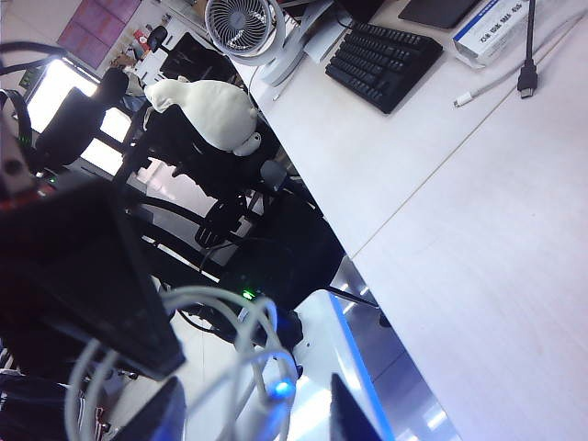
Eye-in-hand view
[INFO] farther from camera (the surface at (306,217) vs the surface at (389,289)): surface at (306,217)
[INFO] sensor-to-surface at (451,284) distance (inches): 17.3
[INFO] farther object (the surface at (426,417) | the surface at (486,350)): surface at (426,417)
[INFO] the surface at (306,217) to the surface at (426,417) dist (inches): 27.9
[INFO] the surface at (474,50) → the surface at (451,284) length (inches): 13.8
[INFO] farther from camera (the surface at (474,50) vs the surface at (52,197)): surface at (474,50)
